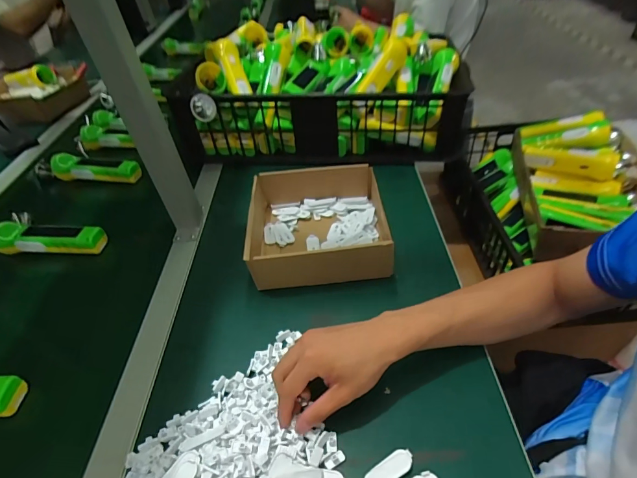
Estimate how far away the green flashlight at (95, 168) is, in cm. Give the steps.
Endpoints: (49, 164), (142, 174)
Actual size ≈ 18.7 cm
Size in pixels = sqrt((142 - 49)^2 + (174 - 164)^2) = 94 px
Focal length ≈ 370 px
Depth = focal length * actual size / size in pixels = 370 * 18.7 / 94 = 73.6 cm
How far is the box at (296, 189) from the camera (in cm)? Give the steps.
Endpoints: (244, 240), (393, 240)
Actual size ≈ 23.2 cm
Size in pixels = 393 - 244 = 149 px
Depth = focal length * actual size / size in pixels = 370 * 23.2 / 149 = 57.6 cm
